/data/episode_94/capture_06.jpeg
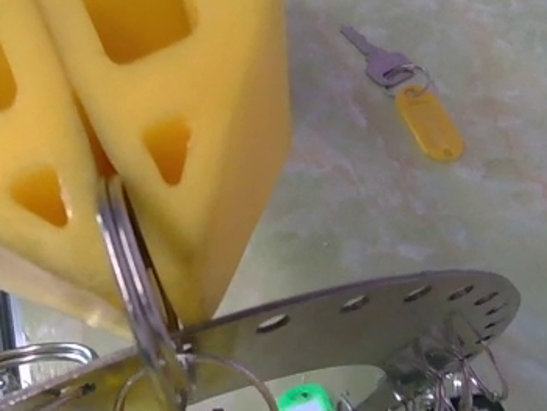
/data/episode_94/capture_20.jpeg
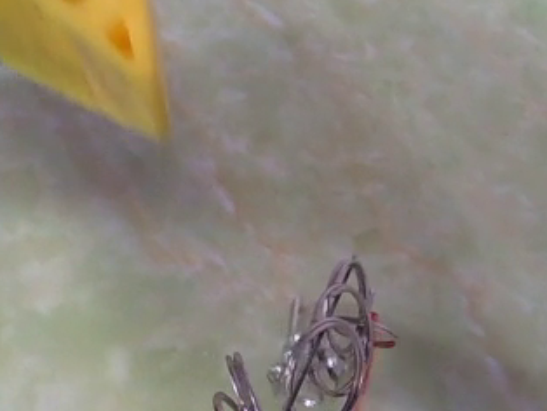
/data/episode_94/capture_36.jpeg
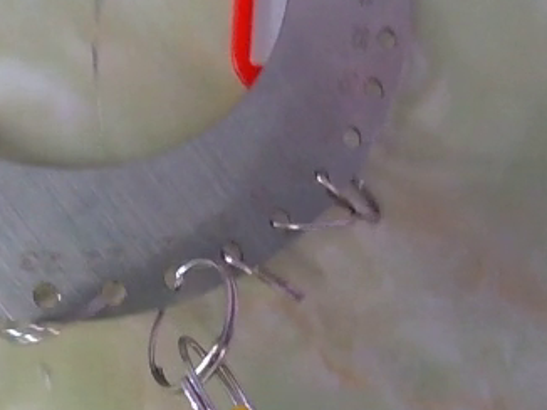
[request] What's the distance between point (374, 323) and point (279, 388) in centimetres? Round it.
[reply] My estimate is 3 centimeters.
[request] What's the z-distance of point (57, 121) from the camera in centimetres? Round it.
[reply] The depth is 13 centimeters.
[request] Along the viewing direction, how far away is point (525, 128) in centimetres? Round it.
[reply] The camera is 17 centimeters from point (525, 128).
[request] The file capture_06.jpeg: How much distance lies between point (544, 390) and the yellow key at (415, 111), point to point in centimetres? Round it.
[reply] Roughly 15 centimeters in a straight line.
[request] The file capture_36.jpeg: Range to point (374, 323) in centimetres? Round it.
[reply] It's about 15 centimeters away.
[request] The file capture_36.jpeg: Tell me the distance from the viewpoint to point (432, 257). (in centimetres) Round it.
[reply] Approximately 16 centimeters.
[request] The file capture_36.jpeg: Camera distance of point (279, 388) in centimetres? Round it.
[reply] 15 centimeters, roughly.
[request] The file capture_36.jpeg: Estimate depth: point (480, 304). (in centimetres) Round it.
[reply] About 16 centimeters.
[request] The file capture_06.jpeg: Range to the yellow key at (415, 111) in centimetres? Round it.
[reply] Maybe 33 centimeters.
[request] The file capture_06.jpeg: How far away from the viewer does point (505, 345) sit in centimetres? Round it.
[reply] Point (505, 345) sits about 26 centimeters away.
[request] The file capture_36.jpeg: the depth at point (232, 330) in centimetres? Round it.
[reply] The depth is 14 centimeters.
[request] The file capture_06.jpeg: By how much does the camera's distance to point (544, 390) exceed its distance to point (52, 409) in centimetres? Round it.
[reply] 17 centimeters behind.
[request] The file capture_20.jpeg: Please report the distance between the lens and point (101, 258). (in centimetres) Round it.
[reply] The depth is 33 centimeters.
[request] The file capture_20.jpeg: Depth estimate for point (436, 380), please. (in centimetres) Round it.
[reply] The depth is 30 centimeters.
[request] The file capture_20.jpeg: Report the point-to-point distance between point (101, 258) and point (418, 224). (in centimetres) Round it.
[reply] Looks like 16 centimeters.
